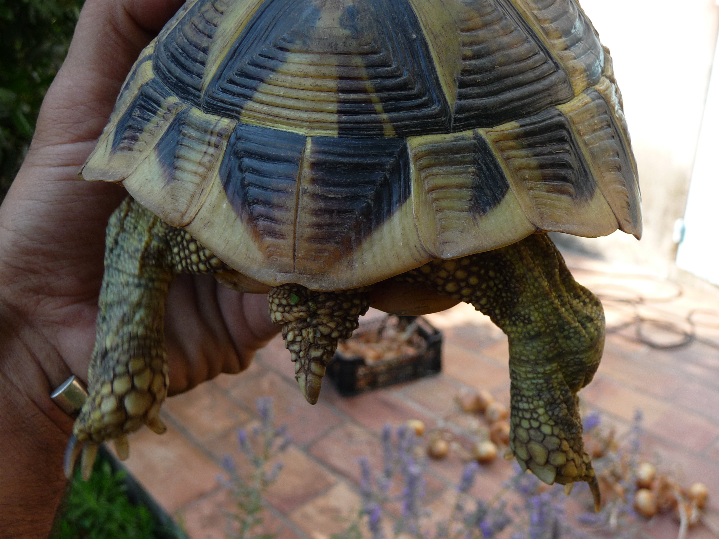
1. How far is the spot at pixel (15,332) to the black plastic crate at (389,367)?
1.37 m
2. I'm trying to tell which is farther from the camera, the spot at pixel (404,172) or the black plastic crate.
the black plastic crate
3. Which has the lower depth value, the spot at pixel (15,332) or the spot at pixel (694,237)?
the spot at pixel (15,332)
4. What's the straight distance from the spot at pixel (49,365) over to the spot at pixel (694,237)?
2.67 m
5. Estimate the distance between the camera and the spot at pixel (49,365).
1.47 m
